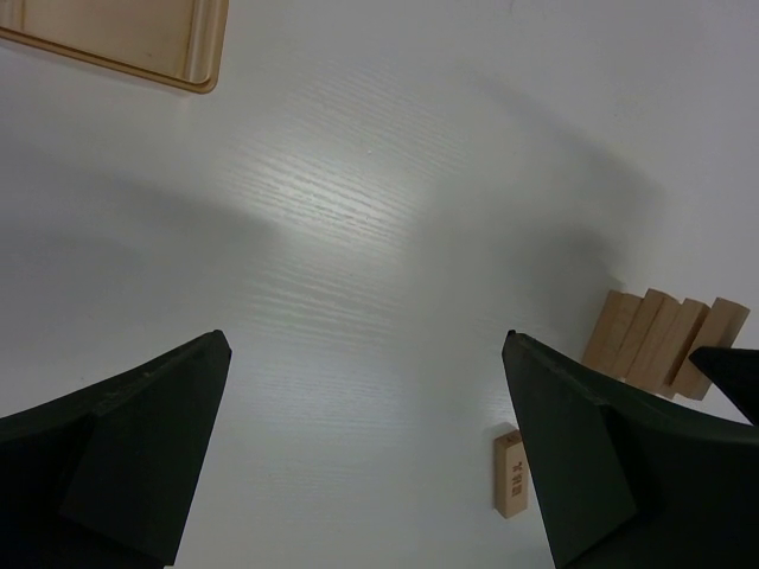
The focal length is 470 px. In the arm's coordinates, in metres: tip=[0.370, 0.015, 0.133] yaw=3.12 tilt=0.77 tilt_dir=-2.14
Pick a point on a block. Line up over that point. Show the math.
Block: pixel (512, 471)
Going straight down, the gripper lands at: (269, 272)
Error right in the picture ≈ 0.188 m
Error up in the picture ≈ -0.186 m
Picture right, in the arm's axes = (cos(yaw), sin(yaw)) = (cos(3.12), sin(3.12)) = (-1.000, 0.022)
Picture up, in the arm's axes = (-sin(yaw), cos(yaw)) = (-0.022, -1.000)
Move = error right × picture right + error up × picture up = 0.188 × (-1.000, 0.022) + (-0.186) × (-0.022, -1.000) = (-0.184, 0.190) m
Target = tip + move = (0.370, 0.015) + (-0.184, 0.190) = (0.186, 0.205) m
Distance to move = √((-0.184)² + 0.190²) = 0.264 m
Lined up already (within 0.02 m)? 0.264 ≥ 0.02, so no
